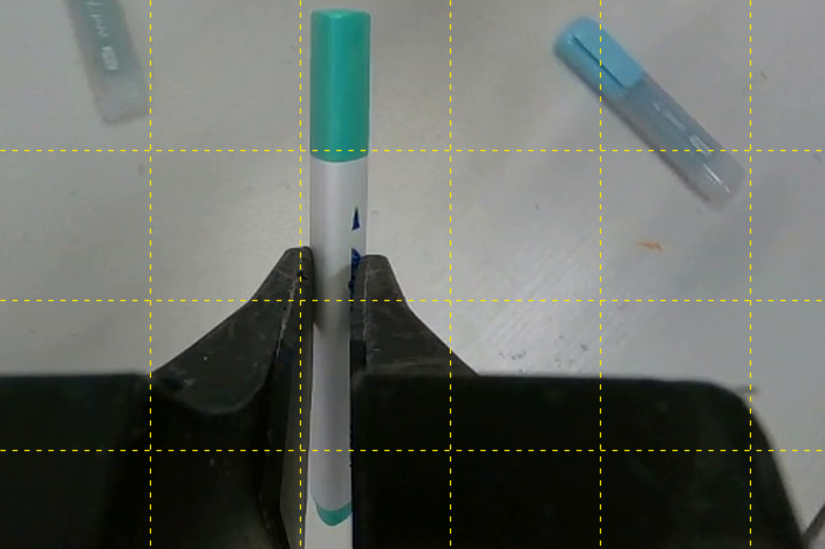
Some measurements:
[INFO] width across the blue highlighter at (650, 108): 2.5 centimeters
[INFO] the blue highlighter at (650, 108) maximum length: 12.3 centimeters
